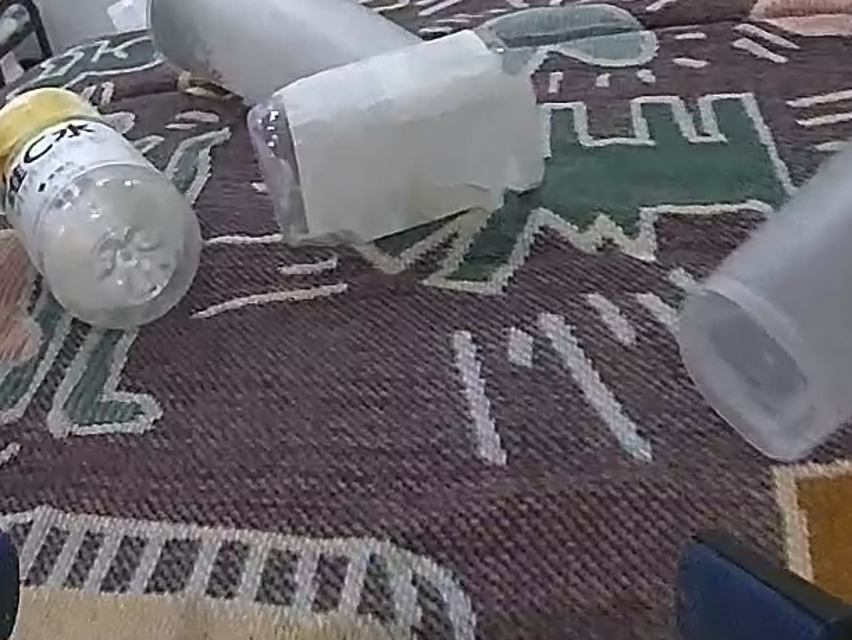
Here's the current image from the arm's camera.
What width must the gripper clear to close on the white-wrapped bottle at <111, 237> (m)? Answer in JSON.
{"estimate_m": 0.059}

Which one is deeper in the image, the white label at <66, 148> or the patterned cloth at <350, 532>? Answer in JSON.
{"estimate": "white label"}

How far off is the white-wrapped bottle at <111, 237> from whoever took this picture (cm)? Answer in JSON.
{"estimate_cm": 37.7}

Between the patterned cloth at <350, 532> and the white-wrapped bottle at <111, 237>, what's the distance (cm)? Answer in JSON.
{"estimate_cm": 15.4}

